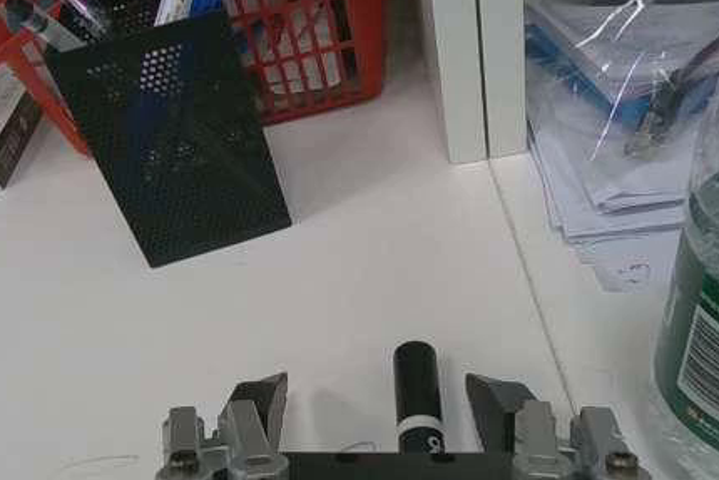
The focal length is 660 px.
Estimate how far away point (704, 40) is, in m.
0.293
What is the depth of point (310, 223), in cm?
31.3
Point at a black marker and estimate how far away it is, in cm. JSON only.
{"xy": [418, 425], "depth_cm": 19.5}
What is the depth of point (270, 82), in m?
0.372
